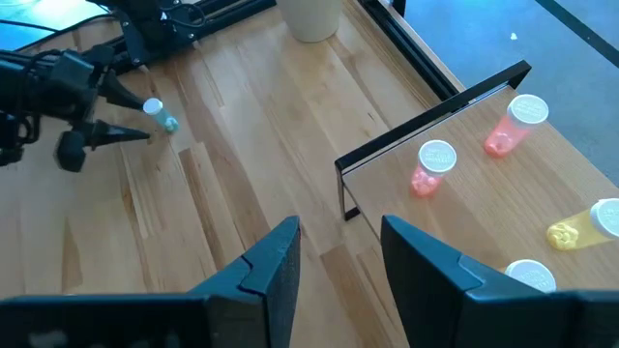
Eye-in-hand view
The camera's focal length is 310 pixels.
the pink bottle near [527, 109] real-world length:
6 cm.
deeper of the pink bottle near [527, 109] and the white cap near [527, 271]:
The pink bottle.
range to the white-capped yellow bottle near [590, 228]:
21 cm.
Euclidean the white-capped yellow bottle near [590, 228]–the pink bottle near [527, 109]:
9 cm.
